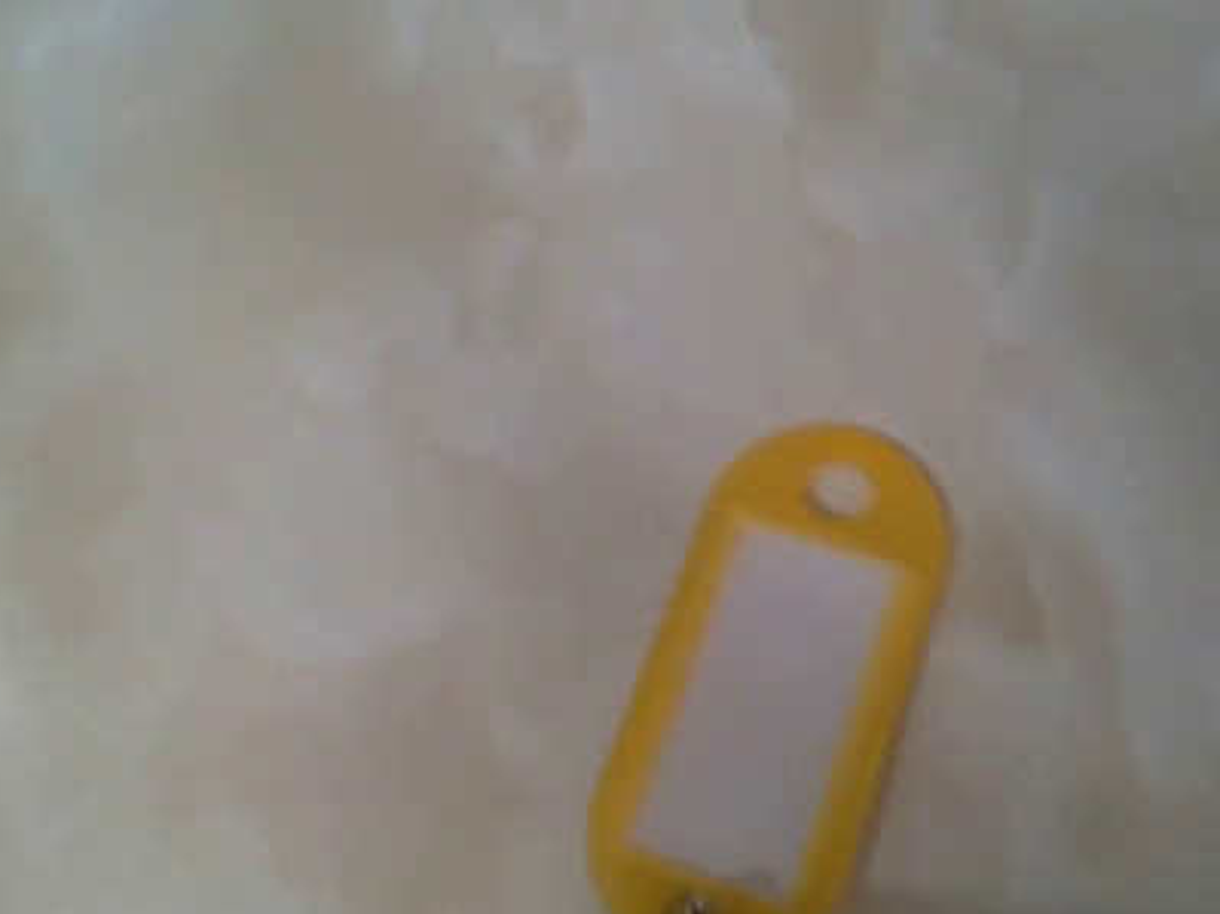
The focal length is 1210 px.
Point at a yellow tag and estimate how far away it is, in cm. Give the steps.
Location: (741, 777)
Edges: (701, 898), (857, 428)
Size in the image = sqrt((857 - 701)**2 + (898 - 428)**2) = 495 px
Physical size ~ 4.3 cm
Distance from the camera = focal length * physical size / size in the image = 1210 * 4.3 / 495 = 10.5 cm
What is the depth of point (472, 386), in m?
0.117
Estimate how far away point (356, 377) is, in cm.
12.0
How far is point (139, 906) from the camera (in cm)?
10.7
